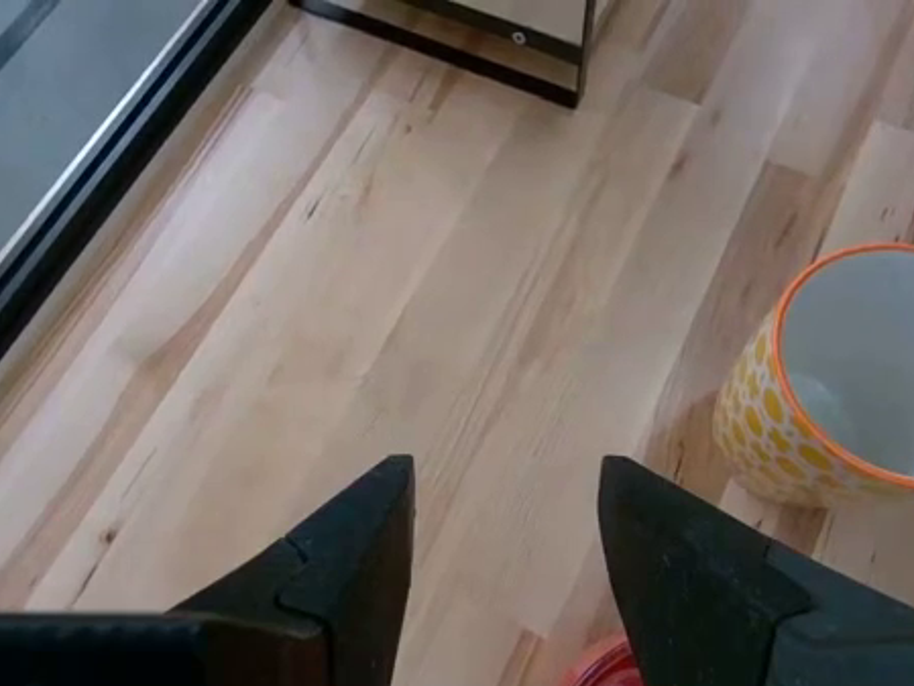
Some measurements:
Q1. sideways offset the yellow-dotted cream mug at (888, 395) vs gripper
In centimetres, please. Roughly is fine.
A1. right 17cm

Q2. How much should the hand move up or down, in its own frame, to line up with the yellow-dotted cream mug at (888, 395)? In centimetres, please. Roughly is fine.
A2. down 5cm

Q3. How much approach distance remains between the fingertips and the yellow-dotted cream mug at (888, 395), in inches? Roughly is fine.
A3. roughly 6in

